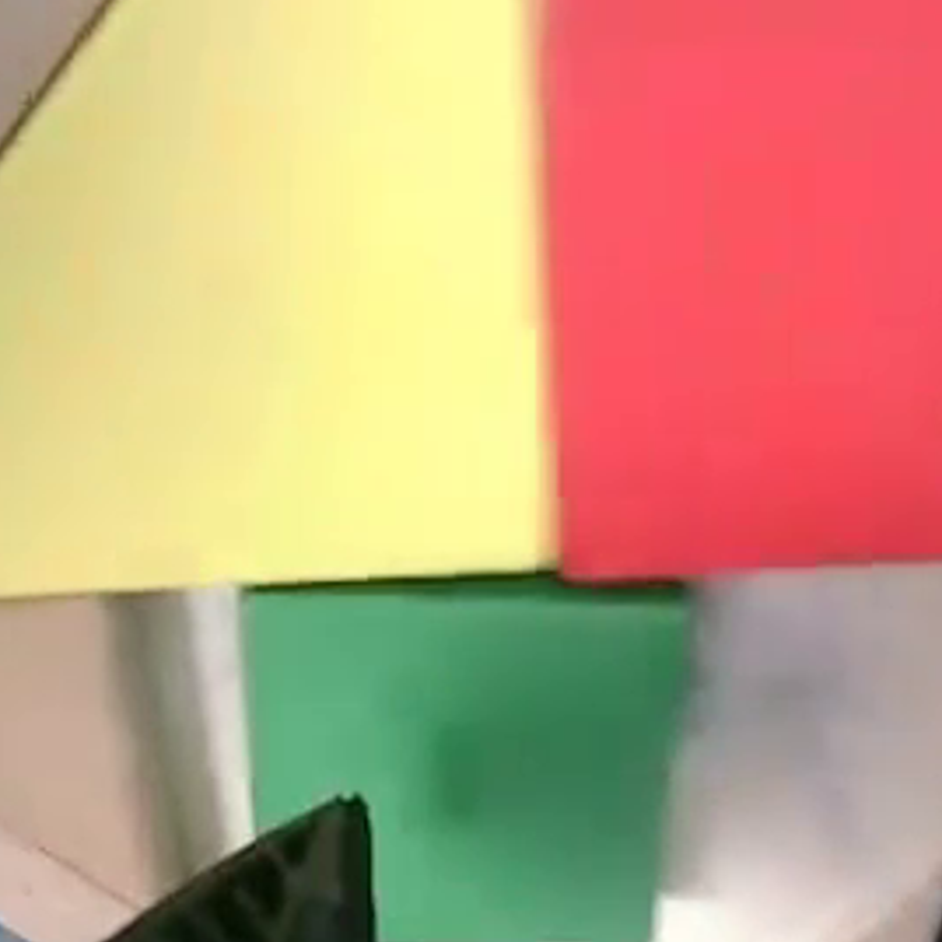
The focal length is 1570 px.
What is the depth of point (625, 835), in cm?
13.4
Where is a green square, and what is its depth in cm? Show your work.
Location: (499, 716)
Edges: (253, 765), (670, 765)
Size in the image = 670 − 253 = 417 px
True size ≈ 3.5 cm
Distance from the camera = focal length × true size / size in the image = 1570 × 3.5 / 417 = 13.2 cm
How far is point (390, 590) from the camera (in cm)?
12.5
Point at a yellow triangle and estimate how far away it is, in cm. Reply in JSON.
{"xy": [218, 337], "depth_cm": 11.5}
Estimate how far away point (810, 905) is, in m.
0.149
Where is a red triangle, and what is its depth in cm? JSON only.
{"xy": [880, 309], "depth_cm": 11.3}
